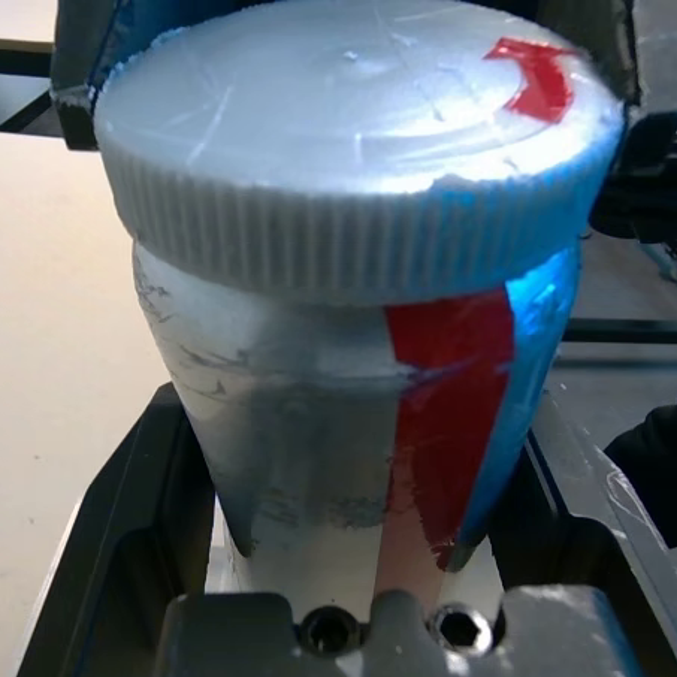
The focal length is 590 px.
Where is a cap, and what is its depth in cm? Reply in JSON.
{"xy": [353, 153], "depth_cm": 5.2}
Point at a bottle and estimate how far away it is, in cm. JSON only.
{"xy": [356, 183], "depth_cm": 5.0}
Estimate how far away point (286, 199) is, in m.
0.051
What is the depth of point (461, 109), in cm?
5.6
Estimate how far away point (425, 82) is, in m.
0.059
